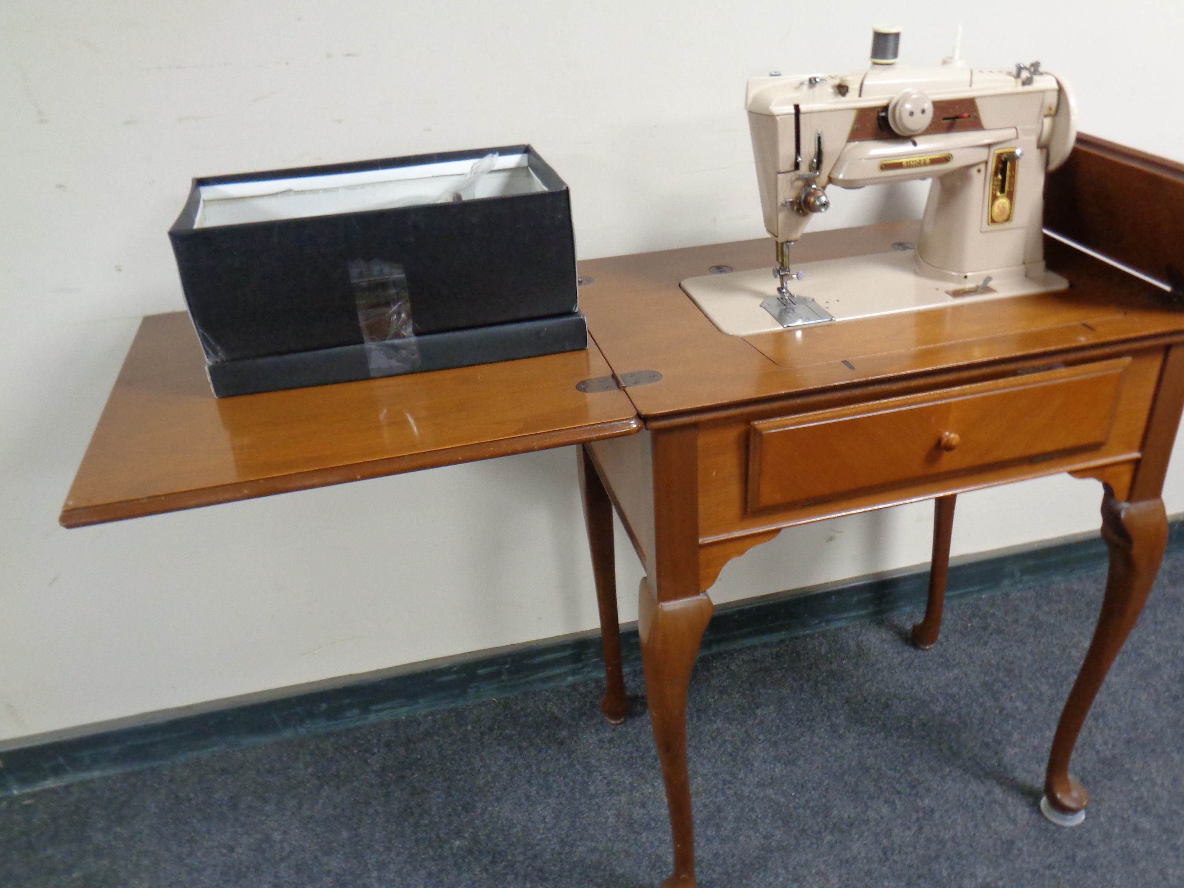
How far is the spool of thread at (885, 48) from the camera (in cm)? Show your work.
Edge pixels: (885, 26), (885, 65)
Actual span ≈ 4.7 cm
Apparent span = 65 - 26 = 39 px
Focal length ≈ 960 px
Depth = focal length × actual span / apparent span = 960 × 4.7 / 39 = 115.7 cm
